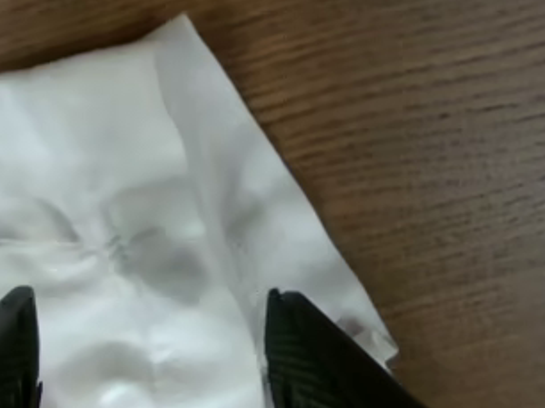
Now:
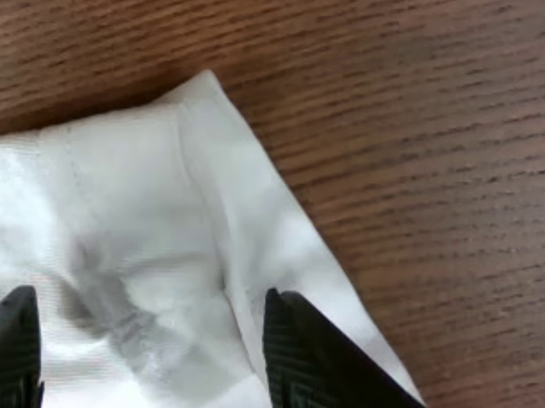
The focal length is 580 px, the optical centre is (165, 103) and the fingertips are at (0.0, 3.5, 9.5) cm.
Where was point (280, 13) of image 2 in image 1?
out of view
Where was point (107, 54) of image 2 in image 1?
[91, 2]
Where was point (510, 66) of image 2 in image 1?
[457, 13]
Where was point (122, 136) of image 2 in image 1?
[106, 76]
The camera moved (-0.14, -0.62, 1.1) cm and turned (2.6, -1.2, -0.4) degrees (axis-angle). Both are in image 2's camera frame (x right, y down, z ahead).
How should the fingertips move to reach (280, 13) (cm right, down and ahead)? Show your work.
Match in image 1: out of view, so can't triangulate
Estimated depth ≈ 10.6 cm
Right of the camera = (x − centre x) × depth / focal length = (280 − 165) × 10.6 / 580 = 2.1 cm
Down from the camera = (y − centre y) × depth / focal length = (13 − 103) × 10.6 / 580 = -1.6 cm
From the fingertips = (right, down, depth) − fingertips = (2.1, -1.6, 10.6) − (0.0, 3.5, 9.5) = (2.1, -5.1, 1.1) cm
If I closed now, would that point be between the fingertips? no
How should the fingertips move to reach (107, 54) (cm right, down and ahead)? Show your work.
Match in image 1: (91, 2)
Lens distortion: small
With the camera's turn undone = (91, 2) rotated by (-2.6, 1.2, 0.4) degrees = (104, 29)
Parallax in y = 29 − 54 = -25 px
Pixels from centre = 29 − 103 = -74 px
Depth = (focal length × move down − pixels from centre × move ahead) / parallax = (580 × (-0.62) − (-74) × 1.1) / (-25) = (-359.6 − (-81.4)) / (-25) = -278.2 / (-25) = 11.1 cm
Right of the camera = (x − centre x) × depth / focal length = (107 − 165) × 11.1 / 580 = -1.1 cm
Down from the camera = (y − centre y) × depth / focal length = (54 − 103) × 11.1 / 580 = -0.9 cm
From the fingertips = (right, down, depth) − fingertips = (-1.1, -0.9, 11.1) − (0.0, 3.5, 9.5) = (-1.1, -4.4, 1.6) cm
If I closed now, would that point be between the fingertips? no
